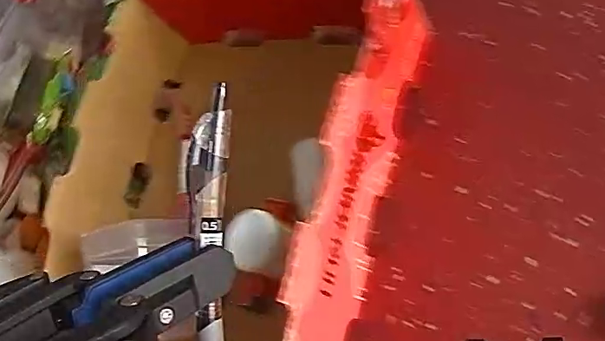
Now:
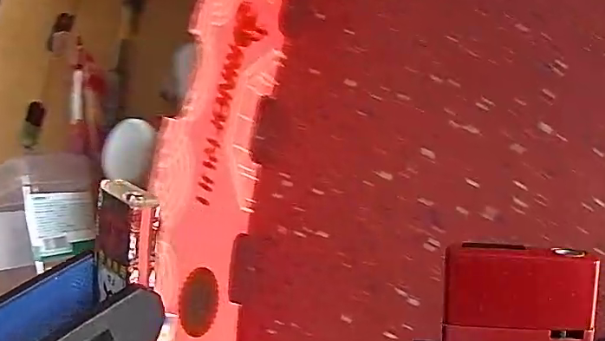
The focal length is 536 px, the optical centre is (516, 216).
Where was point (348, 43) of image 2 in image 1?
[458, 151]
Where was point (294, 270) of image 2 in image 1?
out of view
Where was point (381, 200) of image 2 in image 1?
[486, 300]
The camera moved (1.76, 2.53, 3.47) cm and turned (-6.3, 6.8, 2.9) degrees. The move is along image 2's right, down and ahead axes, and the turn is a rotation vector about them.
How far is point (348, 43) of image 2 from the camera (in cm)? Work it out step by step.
Same point in image 1: (458, 151)
Lens distortion: too large to triangulate
Estimated depth ≈ 28.4 cm
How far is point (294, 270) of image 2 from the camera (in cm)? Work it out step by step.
Same point in image 1: out of view, so can't triangulate
Estimated depth ≈ 26.8 cm
